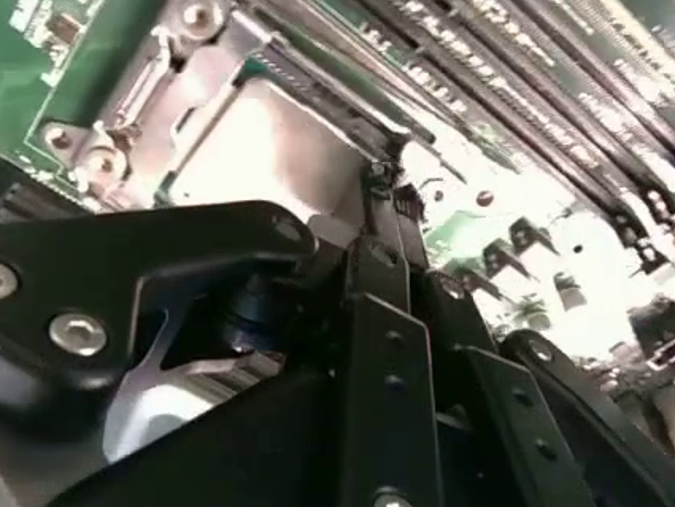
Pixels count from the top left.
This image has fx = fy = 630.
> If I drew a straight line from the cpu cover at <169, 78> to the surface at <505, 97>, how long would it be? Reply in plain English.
That's roughly 7.7 centimeters.
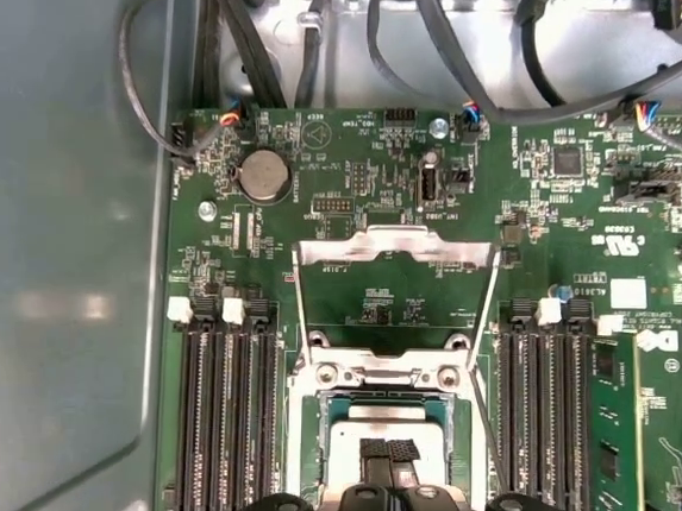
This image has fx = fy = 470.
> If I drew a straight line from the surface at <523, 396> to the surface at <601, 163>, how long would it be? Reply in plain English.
That's roughly 9.9 centimeters.
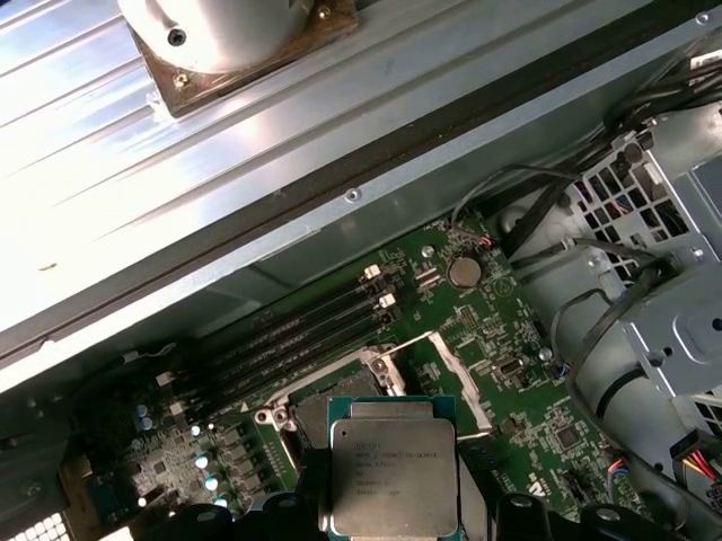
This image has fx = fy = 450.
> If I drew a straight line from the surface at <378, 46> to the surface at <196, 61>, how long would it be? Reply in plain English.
That's roughly 13.1 centimeters.
